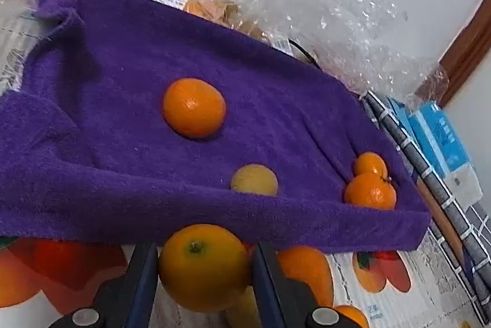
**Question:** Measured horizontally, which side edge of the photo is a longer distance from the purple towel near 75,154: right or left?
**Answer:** right

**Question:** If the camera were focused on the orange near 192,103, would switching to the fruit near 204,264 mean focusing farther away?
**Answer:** no

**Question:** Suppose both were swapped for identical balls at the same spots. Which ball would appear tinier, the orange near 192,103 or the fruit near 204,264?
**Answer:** the orange

